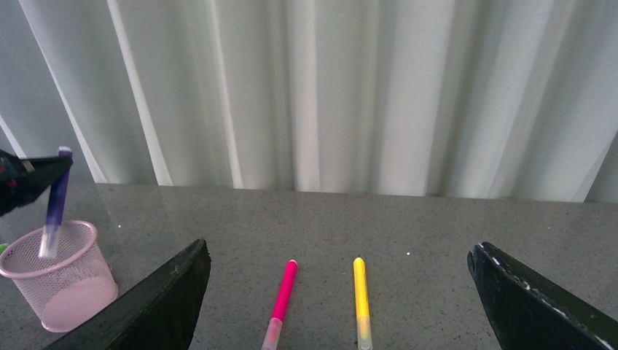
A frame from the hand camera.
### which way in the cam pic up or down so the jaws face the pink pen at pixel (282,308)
Looks like down.

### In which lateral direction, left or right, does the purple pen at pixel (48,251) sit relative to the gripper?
Easy: left.

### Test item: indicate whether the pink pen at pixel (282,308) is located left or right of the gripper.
I'm going with left.

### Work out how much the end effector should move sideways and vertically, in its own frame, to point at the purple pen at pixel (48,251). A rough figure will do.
You'd move 12 in to the left and 7 in down.

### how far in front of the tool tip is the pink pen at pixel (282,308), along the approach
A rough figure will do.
About 7 in, forward only.

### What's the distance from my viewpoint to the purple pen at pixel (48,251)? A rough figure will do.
About 15 in.

